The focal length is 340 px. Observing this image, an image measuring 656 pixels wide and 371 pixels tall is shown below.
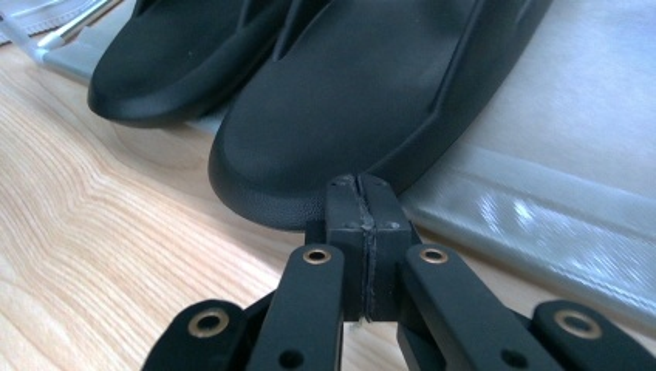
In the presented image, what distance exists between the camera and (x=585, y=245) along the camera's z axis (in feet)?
0.383

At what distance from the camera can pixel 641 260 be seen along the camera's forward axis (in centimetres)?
11.1

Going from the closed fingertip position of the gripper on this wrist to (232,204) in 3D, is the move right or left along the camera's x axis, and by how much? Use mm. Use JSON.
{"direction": "left", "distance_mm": 47}

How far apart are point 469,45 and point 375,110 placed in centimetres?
4.0

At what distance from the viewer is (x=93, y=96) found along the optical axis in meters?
0.173

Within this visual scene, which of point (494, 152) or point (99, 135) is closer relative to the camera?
point (494, 152)

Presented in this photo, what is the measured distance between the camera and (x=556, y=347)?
0.171 ft

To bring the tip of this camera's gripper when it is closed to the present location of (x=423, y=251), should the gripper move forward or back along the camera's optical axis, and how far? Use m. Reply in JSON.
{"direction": "back", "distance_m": 0.039}

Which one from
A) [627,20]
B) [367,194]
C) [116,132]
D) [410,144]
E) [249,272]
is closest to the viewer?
[367,194]

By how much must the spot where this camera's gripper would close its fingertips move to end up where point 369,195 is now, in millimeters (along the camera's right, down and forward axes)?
(2, -4, -21)

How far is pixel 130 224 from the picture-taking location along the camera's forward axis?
0.167m

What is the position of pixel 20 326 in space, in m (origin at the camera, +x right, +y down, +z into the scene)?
(-0.136, 0.063, 0.149)

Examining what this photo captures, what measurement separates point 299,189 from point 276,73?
0.289 feet

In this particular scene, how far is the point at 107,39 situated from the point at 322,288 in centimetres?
29.3

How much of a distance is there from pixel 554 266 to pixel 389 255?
0.247ft

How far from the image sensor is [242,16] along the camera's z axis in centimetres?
17.5

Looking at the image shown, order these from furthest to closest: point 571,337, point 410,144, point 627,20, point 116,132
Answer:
point 116,132 > point 627,20 > point 410,144 > point 571,337

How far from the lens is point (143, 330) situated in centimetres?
13.7

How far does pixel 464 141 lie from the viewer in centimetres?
14.9

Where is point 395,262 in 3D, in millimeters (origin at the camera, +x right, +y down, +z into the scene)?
(16, 18, 78)

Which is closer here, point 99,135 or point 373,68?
point 373,68

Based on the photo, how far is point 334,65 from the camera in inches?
6.59

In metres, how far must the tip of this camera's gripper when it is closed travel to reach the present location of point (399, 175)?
0.018

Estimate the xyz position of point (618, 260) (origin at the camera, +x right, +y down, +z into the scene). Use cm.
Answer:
(9.8, 2.5, 11.2)

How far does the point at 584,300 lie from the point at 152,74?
0.675 ft

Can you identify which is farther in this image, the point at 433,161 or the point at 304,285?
the point at 433,161

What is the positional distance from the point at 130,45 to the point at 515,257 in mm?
216
